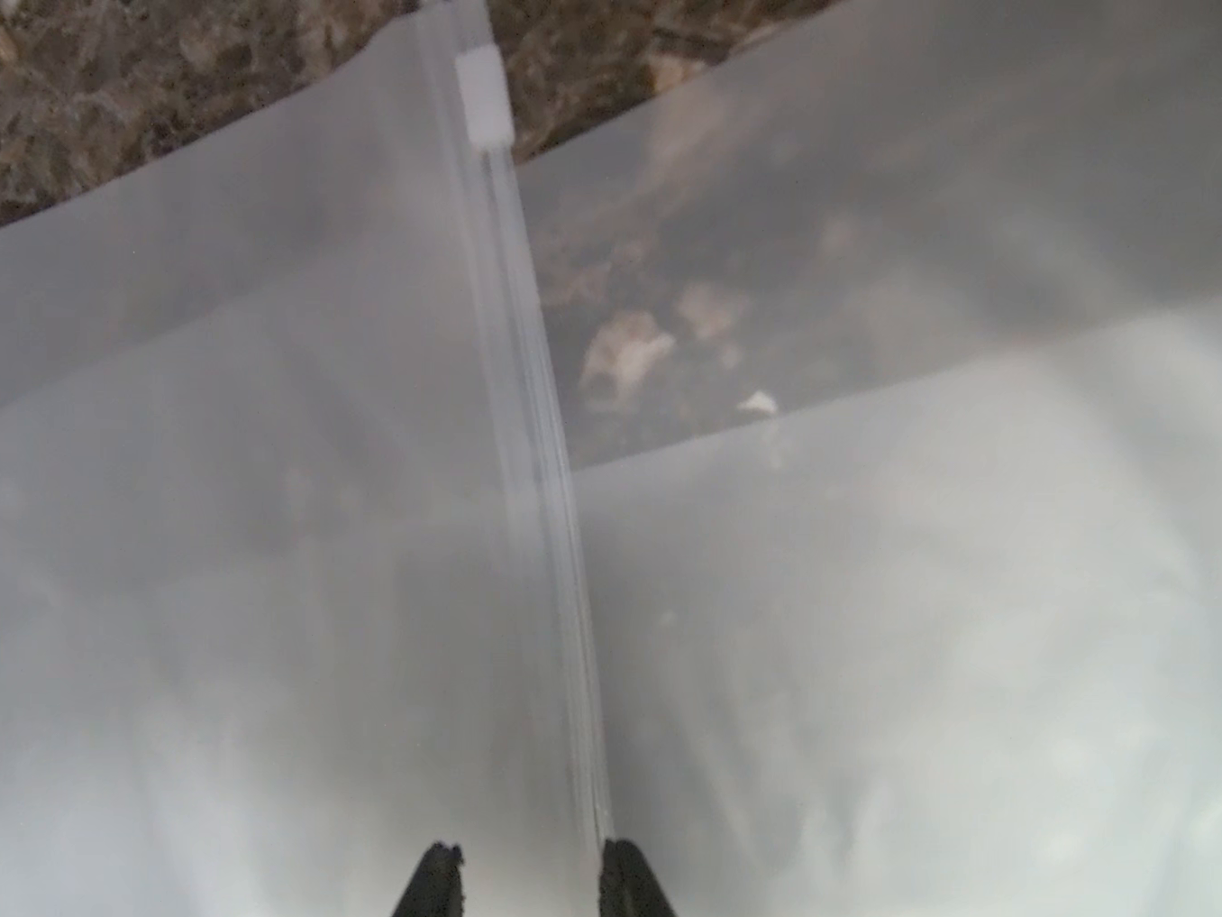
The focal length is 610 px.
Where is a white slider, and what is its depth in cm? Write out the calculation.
Position in the image: (483, 98)
Opposite edges: (475, 48), (494, 150)
Size in the image = sqrt((494 - 475)^2 + (150 - 48)^2) = 104 px
True size ≈ 1.7 cm
Depth = focal length * true size / size in the image = 610 * 1.7 / 104 = 10.0 cm
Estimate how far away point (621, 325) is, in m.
0.101
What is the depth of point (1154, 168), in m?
0.080
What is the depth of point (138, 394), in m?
0.130
